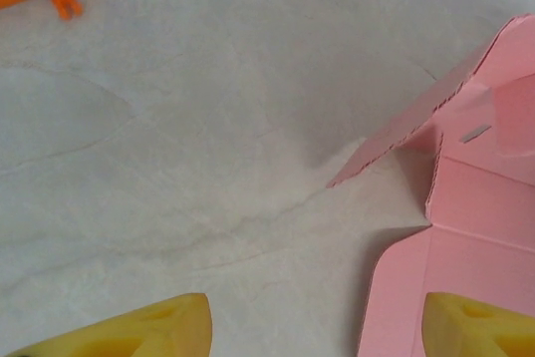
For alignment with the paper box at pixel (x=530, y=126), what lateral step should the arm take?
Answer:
Around 77 millimeters right.
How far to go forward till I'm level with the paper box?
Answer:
That'd be 63 millimeters.
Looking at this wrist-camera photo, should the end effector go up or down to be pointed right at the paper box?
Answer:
Up from the camera's view.
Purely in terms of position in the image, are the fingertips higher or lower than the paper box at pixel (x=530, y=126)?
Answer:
The fingertips are lower in the image.
